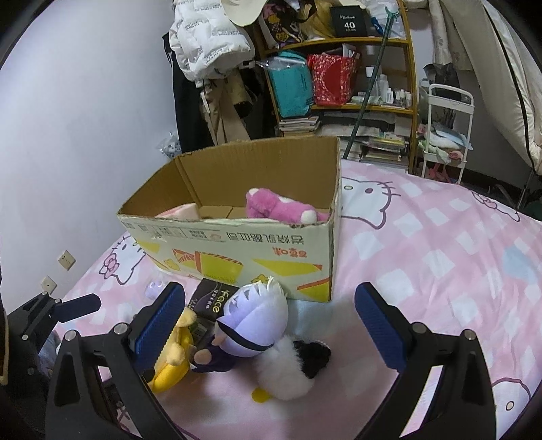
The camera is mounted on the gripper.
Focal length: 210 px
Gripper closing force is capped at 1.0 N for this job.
Which has the larger distance to the camera, the box at (237, 247) or the doll at (254, 322)?
box
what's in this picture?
A gripper's black fingers reach toward a pile of plush toys next to an open box on a pink patterned cloth, with cluttered shelves behind.
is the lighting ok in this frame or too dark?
Lighting is fine, the scene is bright and evenly lit.
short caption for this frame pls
Plush toys beside an open box
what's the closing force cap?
1.0 N
Need depth of point (257, 230) from the camera. [mm] Roughly is fine. Just the number.
138
Let me know the depth of the pink plush at (281, 206). [mm] Roughly is fine. Just the number.
224
